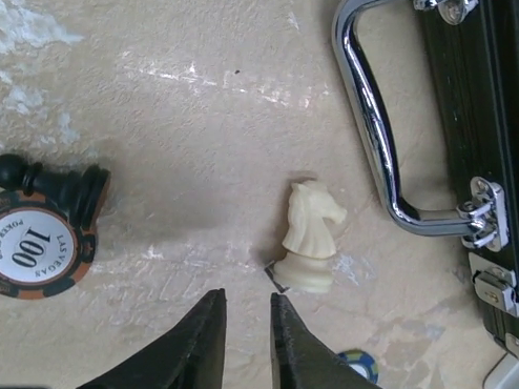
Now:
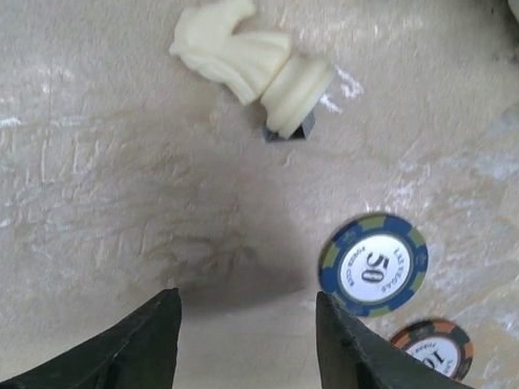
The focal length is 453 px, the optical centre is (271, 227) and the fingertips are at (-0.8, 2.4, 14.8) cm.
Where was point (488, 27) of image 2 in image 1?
[448, 254]
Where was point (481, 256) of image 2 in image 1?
[404, 383]
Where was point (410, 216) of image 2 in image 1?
[374, 354]
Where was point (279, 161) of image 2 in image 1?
[314, 309]
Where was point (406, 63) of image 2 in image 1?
[402, 266]
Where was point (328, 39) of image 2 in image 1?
[367, 244]
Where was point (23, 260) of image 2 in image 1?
[118, 350]
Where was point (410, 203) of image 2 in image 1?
[377, 346]
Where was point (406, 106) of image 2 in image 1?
[394, 289]
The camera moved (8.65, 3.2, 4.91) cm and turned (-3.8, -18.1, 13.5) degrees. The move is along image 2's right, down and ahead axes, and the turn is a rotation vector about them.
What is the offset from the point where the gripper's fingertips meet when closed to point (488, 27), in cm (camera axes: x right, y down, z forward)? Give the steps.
In image 1: (448, 254)
Lens distortion: small
Corrected for the turn = (448, 254) rotated by (3.8, 18.1, -13.5) degrees = (641, 156)
Parallax in x = 641 − 488 = 153 px
Pixels from centre = 641 − 271 = 370 px
Depth = (focal length × move right − pixels from centre × move ahead) / parallax = (453 × 8.65 − 370 × 4.91) / 153 = (3918.45 − 1816.7) / 153 = 2101.75 / 153 = 13.7 cm
Right of the camera = (x − centre x) × depth / focal length = (488 − 271) × 13.7 / 453 = 6.6 cm
Down from the camera = (y − centre y) × depth / focal length = (27 − 227) × 13.7 / 453 = -6.0 cm
Offset = (right, down, depth) − fingertips = (6.6, -6.0, 13.7) − (-0.8, 2.4, 14.8) = (7.4, -8.4, -1.1) cm
Between the fingers? no
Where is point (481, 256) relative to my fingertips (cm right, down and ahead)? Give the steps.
In image 1: (404, 383)
Lens distortion: small
Corrected for the turn = (404, 383) rotated by (3.8, 18.1, -13.5) degrees = (613, 315)
Parallax in x = 613 − 481 = 132 px
Pixels from centre = 613 − 271 = 342 px
Depth = (focal length × move right − pixels from centre × move ahead) / parallax = (453 × 8.65 − 342 × 4.91) / 132 = (3918.45 − 1679.22) / 132 = 2239.23 / 132 = 17.0 cm
Right of the camera = (x − centre x) × depth / focal length = (481 − 271) × 17.0 / 453 = 7.9 cm
Down from the camera = (y − centre y) × depth / focal length = (256 − 227) × 17.0 / 453 = 1.1 cm
Offset = (right, down, depth) − fingertips = (7.9, 1.1, 17.0) − (-0.8, 2.4, 14.8) = (8.7, -1.3, 2.2) cm
Between the fingers? no
